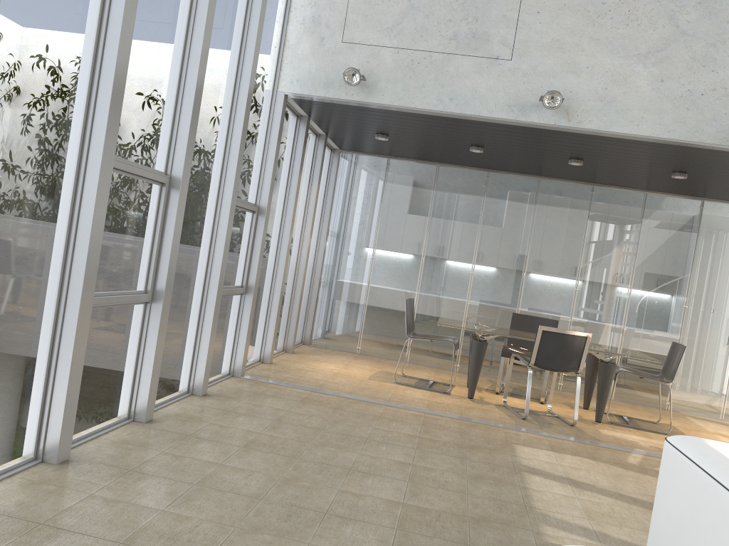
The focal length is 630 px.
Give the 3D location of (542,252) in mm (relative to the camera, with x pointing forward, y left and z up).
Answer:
(8208, -2309, 264)

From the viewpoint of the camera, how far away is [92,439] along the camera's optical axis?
366cm

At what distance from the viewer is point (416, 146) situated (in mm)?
7472

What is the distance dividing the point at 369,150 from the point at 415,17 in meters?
2.67

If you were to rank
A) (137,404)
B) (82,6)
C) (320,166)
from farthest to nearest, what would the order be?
(320,166) > (137,404) > (82,6)

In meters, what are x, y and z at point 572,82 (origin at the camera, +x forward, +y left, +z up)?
(5.48, -1.80, 1.65)

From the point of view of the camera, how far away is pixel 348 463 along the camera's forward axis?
3943 millimetres

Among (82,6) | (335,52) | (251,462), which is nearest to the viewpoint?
(82,6)

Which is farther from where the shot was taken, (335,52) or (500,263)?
(500,263)

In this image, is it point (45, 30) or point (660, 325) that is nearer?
point (45, 30)

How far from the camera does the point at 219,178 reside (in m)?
4.96

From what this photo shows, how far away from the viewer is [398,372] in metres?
7.61

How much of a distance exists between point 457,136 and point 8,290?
4.76 m

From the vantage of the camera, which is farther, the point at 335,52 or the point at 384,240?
the point at 384,240

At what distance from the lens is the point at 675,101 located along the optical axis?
5356mm

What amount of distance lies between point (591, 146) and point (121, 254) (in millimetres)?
4441

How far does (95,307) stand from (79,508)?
1.16 metres

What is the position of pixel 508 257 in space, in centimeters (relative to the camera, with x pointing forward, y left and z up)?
(826, -189, 20)

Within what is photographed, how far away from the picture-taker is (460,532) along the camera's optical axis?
3.17m

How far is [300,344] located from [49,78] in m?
5.97

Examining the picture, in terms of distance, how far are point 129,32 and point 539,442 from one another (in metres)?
4.26

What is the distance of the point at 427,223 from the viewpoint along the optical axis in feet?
27.7

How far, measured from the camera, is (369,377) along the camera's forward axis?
6939 millimetres
